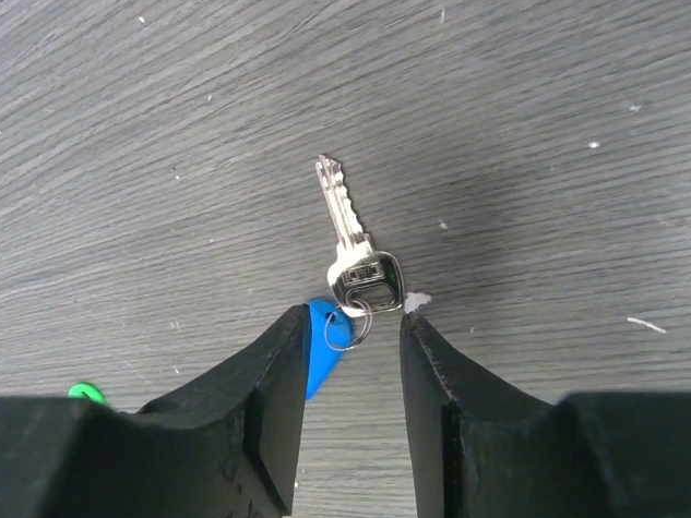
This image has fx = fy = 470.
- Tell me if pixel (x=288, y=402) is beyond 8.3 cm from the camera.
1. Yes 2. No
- 1.
